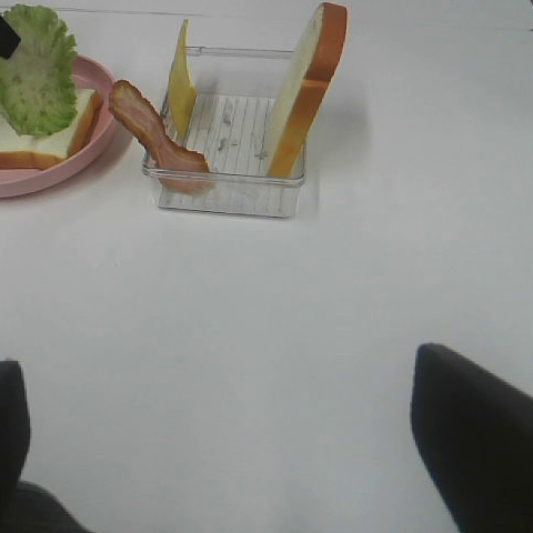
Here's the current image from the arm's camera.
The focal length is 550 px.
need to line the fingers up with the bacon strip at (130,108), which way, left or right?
left
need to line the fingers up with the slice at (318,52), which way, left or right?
right
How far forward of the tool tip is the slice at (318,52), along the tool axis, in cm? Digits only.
32.4
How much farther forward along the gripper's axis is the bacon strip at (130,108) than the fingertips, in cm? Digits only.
34.8
